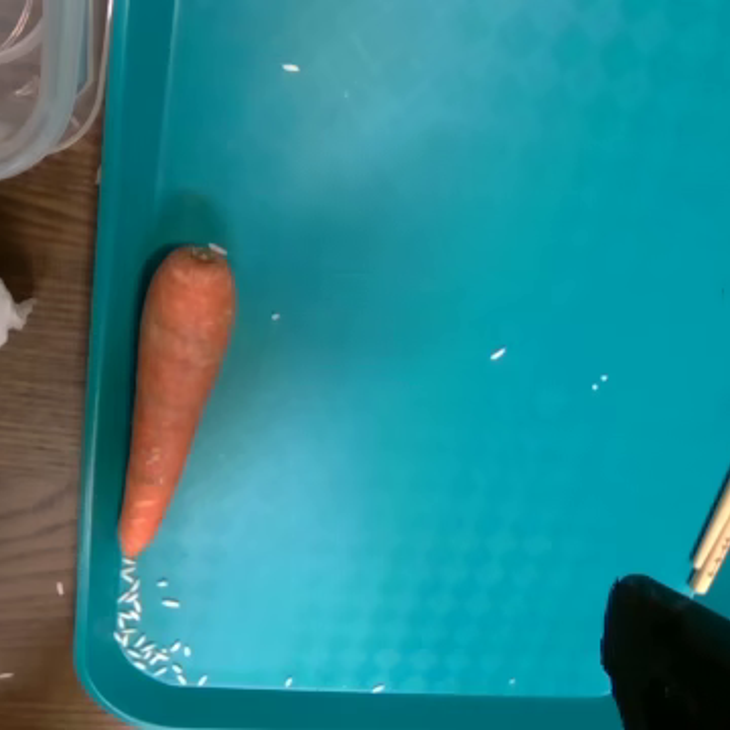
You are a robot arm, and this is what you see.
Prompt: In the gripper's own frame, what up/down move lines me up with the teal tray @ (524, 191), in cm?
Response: up: 2.6 cm

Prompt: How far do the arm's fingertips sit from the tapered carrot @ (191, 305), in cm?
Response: 12.8 cm

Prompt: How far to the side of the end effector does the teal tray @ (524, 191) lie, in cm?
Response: right: 8.2 cm

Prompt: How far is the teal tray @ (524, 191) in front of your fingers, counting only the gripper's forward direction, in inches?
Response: 6.4 in

